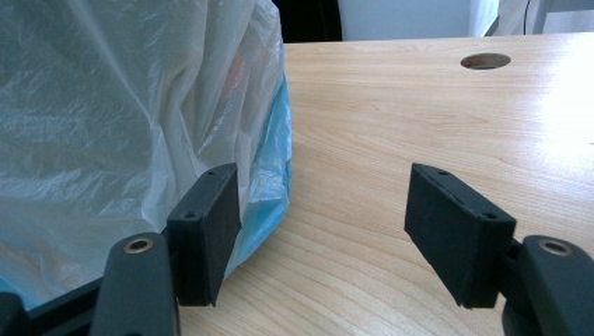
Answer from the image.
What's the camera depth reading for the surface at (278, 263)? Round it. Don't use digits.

nineteen centimetres

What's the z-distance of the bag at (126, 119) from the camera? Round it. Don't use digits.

twelve centimetres

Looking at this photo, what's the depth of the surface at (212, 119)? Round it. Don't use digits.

fifteen centimetres

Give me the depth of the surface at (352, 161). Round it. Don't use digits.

twenty-six centimetres

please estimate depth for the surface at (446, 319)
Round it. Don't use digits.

fourteen centimetres

